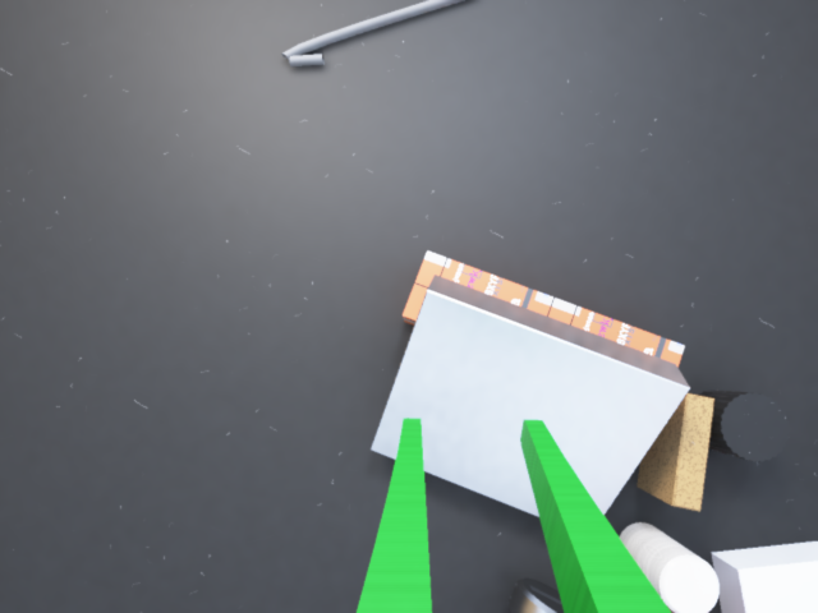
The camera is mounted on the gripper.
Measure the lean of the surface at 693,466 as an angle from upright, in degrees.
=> 90 deg
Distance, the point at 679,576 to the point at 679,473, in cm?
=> 4.3 cm
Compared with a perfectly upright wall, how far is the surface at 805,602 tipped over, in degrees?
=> 90 deg
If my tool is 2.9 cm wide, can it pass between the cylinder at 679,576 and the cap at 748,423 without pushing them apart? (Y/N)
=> Y
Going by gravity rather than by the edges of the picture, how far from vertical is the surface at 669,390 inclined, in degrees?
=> 60 deg
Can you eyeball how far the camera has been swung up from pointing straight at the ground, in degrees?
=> 7 deg
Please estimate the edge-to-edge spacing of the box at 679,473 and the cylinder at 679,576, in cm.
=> 1.8 cm
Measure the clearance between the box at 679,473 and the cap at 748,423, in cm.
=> 0.8 cm
